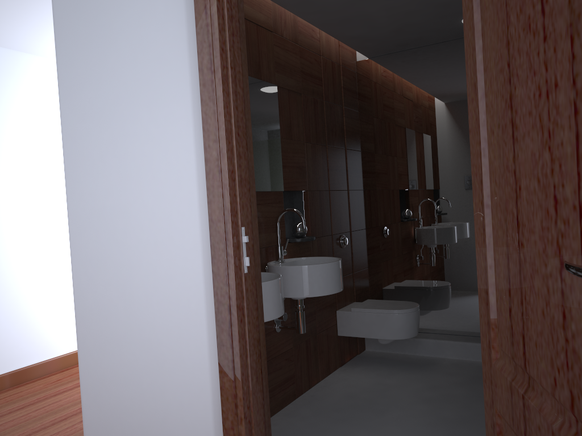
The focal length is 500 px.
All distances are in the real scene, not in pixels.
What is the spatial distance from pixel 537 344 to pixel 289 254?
90.9 inches

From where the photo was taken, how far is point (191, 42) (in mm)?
1567

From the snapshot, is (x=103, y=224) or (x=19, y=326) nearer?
(x=103, y=224)

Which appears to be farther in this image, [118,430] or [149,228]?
[118,430]

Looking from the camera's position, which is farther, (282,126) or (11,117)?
(11,117)

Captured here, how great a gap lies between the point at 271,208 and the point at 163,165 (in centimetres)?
131

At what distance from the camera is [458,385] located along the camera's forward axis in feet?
10.3

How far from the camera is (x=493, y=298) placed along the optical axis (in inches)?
40.3

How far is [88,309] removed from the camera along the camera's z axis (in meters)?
1.88

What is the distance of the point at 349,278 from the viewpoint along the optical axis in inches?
150

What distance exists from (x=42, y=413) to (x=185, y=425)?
75.4 inches

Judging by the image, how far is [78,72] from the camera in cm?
184

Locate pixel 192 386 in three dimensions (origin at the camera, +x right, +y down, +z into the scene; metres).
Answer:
(-0.32, 0.55, 1.64)

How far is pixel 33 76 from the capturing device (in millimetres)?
3895

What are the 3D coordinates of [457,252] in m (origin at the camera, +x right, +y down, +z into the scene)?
(1.24, 0.26, 3.76)

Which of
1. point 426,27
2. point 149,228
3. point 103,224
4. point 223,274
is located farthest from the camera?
point 426,27

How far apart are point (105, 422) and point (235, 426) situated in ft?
2.15

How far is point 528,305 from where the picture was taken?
32.6 inches

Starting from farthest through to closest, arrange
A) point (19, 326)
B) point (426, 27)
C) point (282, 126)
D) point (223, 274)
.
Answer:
point (19, 326), point (426, 27), point (282, 126), point (223, 274)

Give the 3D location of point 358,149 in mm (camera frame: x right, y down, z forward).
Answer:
(546, -556, 4055)

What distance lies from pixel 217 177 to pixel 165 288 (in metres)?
0.45

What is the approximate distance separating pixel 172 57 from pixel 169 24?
0.11 meters

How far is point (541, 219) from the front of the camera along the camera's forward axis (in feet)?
2.47
